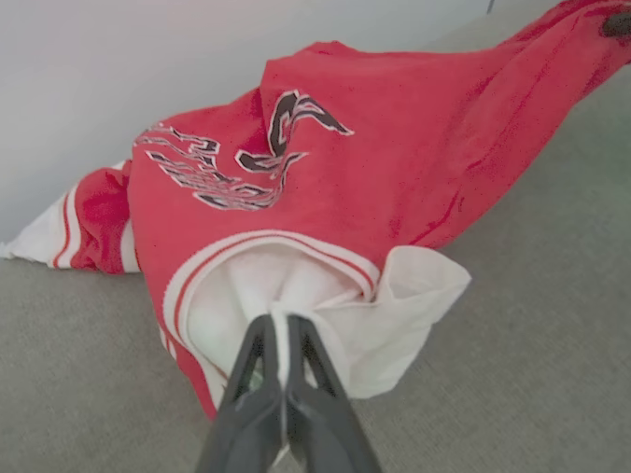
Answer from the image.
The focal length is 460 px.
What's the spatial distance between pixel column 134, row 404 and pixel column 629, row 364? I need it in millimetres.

281

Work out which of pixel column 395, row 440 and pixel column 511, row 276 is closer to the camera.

pixel column 395, row 440

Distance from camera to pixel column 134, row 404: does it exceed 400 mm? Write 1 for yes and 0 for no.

0

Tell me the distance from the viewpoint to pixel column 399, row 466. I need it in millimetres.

231

